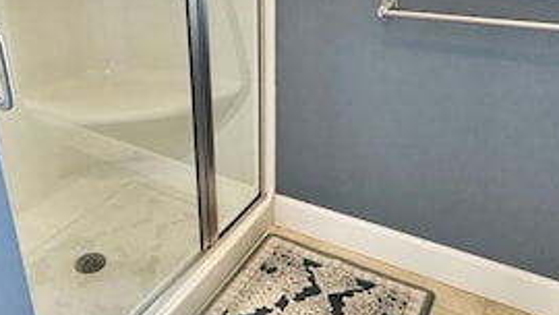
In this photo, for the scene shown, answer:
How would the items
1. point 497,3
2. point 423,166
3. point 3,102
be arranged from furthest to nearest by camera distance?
point 423,166, point 497,3, point 3,102

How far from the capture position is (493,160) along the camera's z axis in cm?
177

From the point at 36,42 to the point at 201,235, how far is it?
3.35 feet

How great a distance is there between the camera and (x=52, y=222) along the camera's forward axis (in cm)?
201

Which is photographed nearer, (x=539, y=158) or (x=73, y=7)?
(x=539, y=158)

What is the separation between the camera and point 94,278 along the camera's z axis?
6.04ft

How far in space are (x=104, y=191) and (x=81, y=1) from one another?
0.81 m

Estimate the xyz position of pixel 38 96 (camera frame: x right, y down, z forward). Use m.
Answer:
(-1.00, -0.25, 2.02)

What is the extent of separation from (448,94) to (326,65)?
39cm

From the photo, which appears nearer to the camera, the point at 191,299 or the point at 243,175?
the point at 191,299

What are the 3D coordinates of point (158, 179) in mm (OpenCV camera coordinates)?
(-508, 85, 2131)

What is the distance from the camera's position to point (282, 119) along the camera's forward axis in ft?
6.69

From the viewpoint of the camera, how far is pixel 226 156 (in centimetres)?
206

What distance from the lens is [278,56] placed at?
192cm

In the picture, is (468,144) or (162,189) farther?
(162,189)

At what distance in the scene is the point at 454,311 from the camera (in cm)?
193

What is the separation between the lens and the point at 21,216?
1.93 meters

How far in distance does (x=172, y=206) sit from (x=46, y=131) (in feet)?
2.03

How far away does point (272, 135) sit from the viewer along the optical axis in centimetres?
209

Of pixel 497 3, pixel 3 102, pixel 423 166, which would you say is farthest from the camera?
pixel 423 166

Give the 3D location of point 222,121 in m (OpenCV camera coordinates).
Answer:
(-0.23, -0.14, 2.00)

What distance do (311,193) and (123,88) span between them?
890 mm

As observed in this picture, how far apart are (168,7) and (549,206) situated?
1.37 metres
